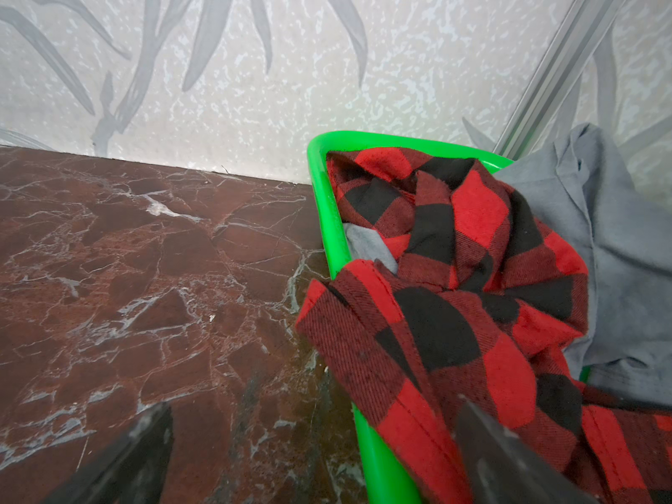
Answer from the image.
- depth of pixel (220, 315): 0.232 m.
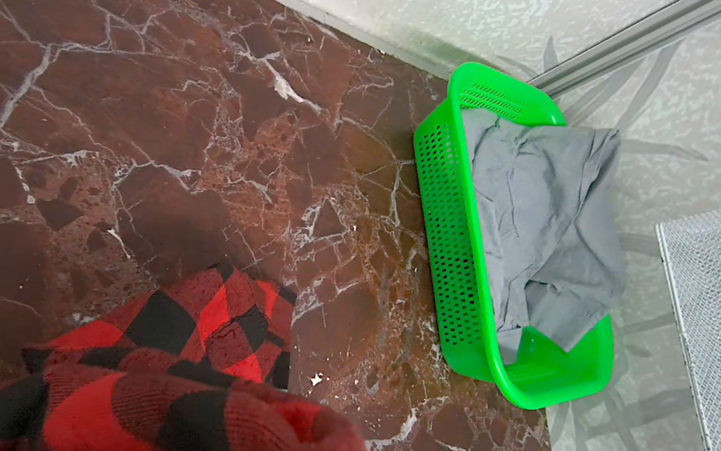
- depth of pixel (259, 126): 0.477 m.
